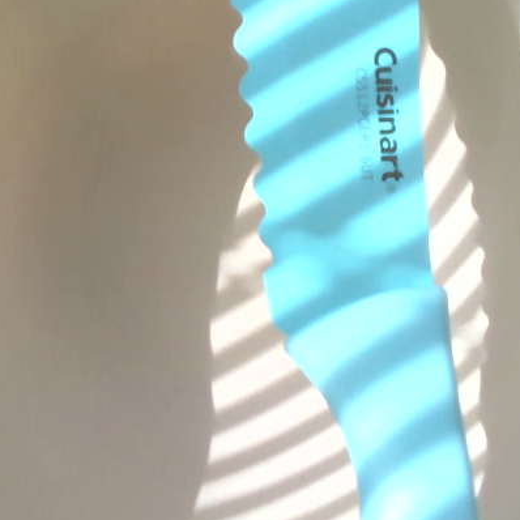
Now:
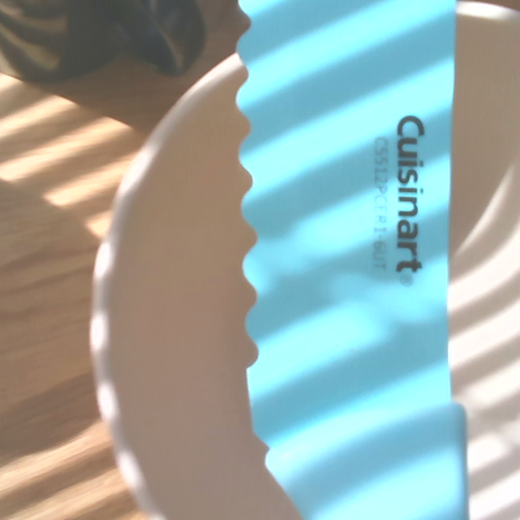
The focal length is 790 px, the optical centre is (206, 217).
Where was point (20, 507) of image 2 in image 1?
out of view
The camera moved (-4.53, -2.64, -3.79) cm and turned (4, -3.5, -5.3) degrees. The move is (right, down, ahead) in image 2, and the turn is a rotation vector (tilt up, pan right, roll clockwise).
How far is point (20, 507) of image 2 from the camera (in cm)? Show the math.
Same point in image 1: out of view, so can't triangulate
Depth by eye ~ 28.6 cm
